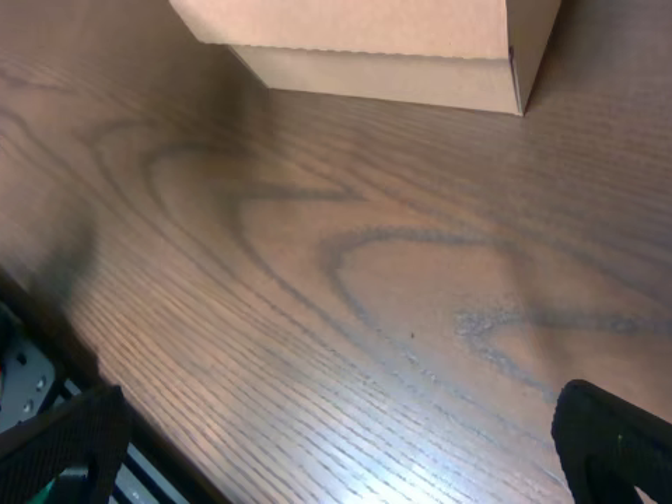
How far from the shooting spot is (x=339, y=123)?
1.025 ft

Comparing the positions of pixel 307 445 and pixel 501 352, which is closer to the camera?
pixel 501 352

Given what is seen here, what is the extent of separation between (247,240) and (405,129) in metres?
0.131

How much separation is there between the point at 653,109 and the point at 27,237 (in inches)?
20.20

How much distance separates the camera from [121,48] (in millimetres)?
461

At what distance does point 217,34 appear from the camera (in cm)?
27.8

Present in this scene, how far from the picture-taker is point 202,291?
0.325m

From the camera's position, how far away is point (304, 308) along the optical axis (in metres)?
0.285

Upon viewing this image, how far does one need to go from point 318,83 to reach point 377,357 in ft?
0.619

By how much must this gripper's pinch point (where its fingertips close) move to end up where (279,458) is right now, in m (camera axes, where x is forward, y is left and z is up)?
(0.171, 0.033, -0.087)

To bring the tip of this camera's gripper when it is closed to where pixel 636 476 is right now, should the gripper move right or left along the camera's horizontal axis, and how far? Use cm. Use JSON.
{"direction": "right", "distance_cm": 4.6}

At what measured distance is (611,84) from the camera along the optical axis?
241mm

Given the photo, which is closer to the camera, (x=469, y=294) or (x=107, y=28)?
(x=469, y=294)

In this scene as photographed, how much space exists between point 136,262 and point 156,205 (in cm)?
4.9

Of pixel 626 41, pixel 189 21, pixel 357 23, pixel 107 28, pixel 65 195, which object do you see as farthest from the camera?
pixel 107 28

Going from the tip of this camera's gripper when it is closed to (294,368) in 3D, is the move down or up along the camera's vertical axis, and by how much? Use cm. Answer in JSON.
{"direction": "down", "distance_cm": 3.7}

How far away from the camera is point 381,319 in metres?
0.262

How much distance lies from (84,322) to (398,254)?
27.0 centimetres

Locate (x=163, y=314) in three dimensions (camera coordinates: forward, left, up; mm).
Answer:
(336, 128, -46)

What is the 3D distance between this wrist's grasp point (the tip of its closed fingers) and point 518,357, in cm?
16.0

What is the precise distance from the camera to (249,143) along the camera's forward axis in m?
0.344

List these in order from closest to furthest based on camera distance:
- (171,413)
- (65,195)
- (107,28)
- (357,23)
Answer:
(357,23), (171,413), (65,195), (107,28)

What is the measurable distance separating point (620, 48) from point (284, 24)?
0.182 m

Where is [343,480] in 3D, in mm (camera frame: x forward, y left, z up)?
(246, -4, -124)

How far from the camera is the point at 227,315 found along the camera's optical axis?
0.310 m

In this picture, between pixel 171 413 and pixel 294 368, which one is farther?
pixel 171 413

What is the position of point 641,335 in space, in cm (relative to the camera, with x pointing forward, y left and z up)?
(20.6, -14.0, -3.8)
